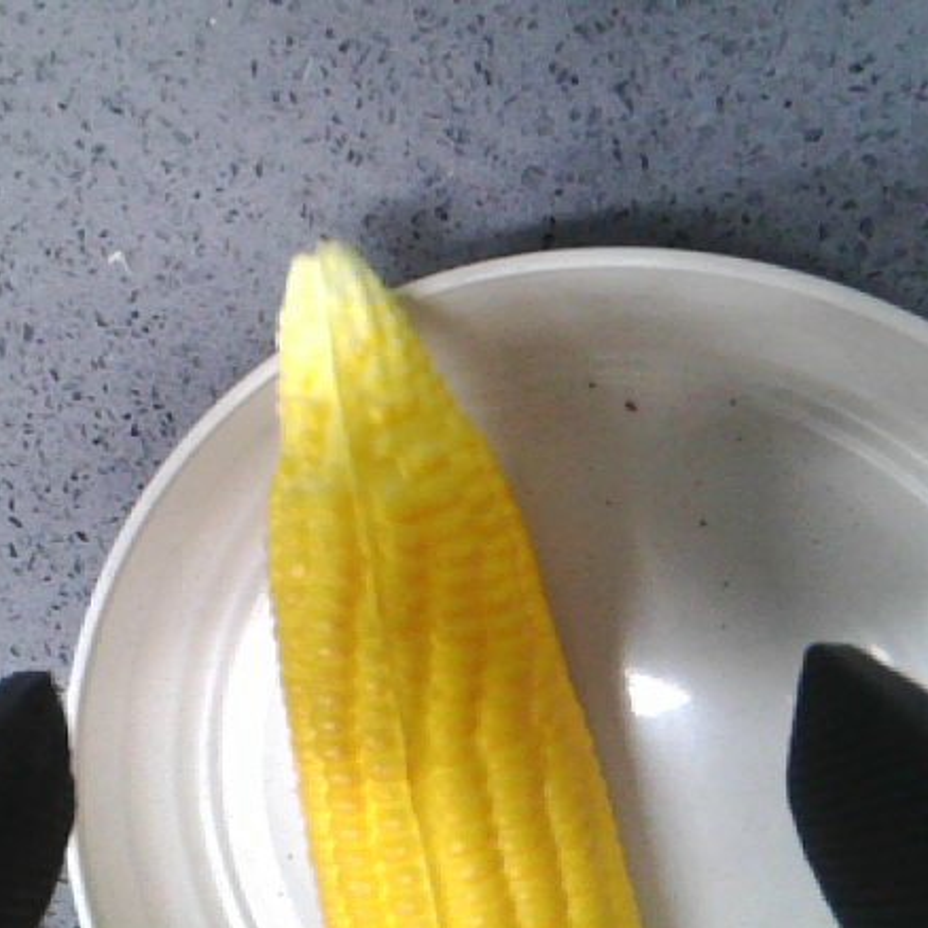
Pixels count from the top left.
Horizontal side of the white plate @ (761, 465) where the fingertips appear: left
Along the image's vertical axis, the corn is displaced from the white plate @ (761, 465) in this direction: down.
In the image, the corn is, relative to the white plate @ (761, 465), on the left.
